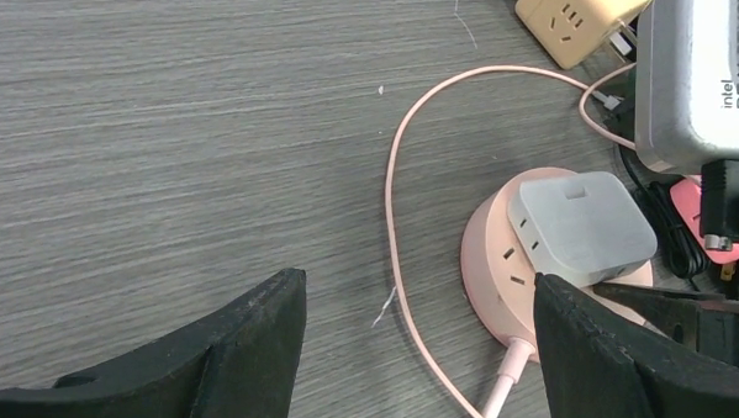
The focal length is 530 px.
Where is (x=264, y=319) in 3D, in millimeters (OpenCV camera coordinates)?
(-21, 23, 113)

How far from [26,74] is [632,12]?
33.1 cm

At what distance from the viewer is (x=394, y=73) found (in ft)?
1.023

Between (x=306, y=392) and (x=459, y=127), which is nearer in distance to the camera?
(x=306, y=392)

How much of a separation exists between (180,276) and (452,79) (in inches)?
7.37

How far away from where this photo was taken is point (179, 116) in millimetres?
265

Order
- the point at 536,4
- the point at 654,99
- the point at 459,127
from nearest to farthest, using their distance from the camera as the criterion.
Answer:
the point at 654,99 → the point at 459,127 → the point at 536,4

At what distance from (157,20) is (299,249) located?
5.49 inches

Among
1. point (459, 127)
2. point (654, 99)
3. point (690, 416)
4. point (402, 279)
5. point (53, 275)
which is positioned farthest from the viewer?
point (459, 127)

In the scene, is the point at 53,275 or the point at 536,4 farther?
the point at 536,4

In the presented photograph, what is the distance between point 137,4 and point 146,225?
120 mm

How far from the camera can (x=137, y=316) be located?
22.4 cm

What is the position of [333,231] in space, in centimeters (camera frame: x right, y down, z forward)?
(-1.7, 1.1, 26.2)

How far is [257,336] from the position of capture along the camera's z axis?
10.8 centimetres

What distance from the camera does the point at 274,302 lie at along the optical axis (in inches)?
4.74

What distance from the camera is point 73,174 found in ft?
0.790

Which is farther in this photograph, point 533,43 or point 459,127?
point 533,43

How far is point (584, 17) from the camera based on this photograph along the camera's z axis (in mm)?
317

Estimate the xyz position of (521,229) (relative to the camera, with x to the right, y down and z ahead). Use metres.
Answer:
(0.072, 0.010, 0.245)

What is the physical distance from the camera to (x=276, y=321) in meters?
0.123

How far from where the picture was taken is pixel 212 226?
247 mm

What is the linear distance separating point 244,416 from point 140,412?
0.038 m

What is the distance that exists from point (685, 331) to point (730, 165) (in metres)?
0.059
